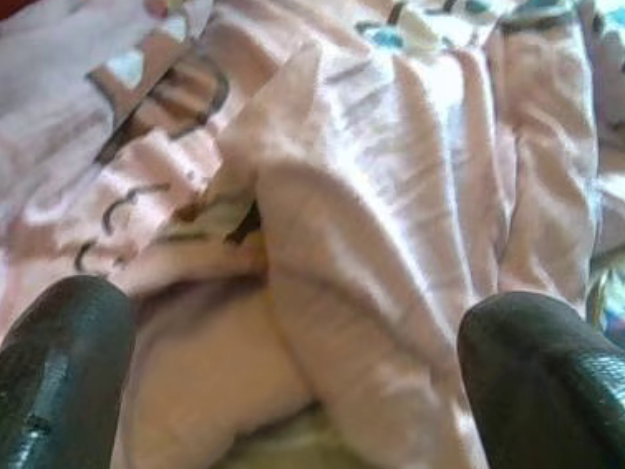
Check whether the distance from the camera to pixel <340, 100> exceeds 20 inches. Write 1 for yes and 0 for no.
0
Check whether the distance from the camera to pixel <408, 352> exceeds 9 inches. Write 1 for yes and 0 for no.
1
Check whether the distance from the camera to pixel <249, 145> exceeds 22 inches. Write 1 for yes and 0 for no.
0
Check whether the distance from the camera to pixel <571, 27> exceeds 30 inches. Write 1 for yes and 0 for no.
0
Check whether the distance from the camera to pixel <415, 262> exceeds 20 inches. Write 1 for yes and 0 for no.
0
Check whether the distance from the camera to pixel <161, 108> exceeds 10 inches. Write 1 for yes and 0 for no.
1
